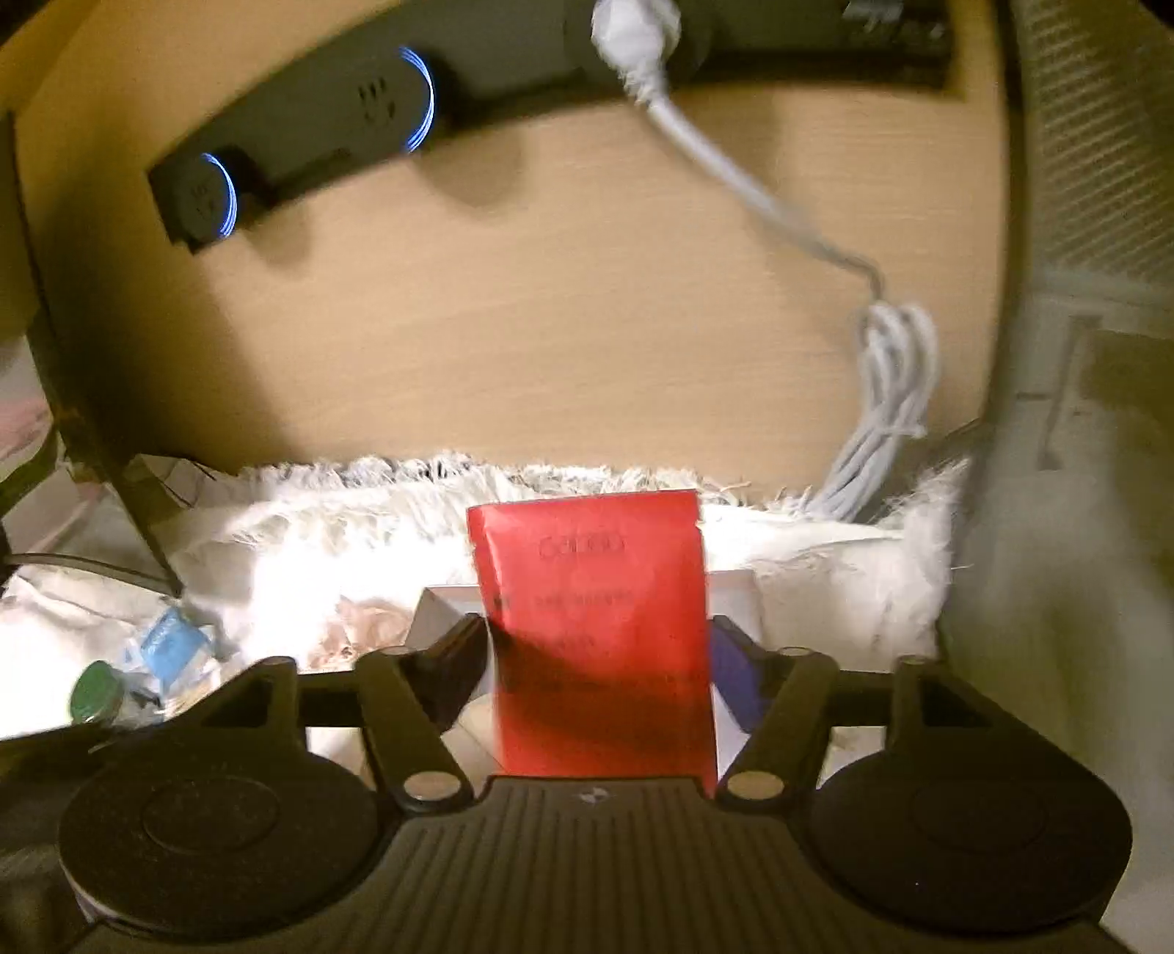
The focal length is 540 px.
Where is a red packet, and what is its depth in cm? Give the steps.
Location: (594, 623)
Edge pixels: (495, 656), (708, 638)
Size in pixels = sqrt((708 - 495)^2 + (656 - 638)^2) = 214 px
Real size ≈ 4.7 cm
Depth = focal length * real size / size in pixels = 540 * 4.7 / 214 = 11.9 cm
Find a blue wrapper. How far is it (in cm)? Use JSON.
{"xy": [164, 638], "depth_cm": 33.8}
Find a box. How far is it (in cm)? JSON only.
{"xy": [737, 588], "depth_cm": 28.3}
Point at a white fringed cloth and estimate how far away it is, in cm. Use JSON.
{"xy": [330, 529], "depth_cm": 36.2}
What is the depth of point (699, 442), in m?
0.333
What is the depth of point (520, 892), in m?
0.039
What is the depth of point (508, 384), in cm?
33.3
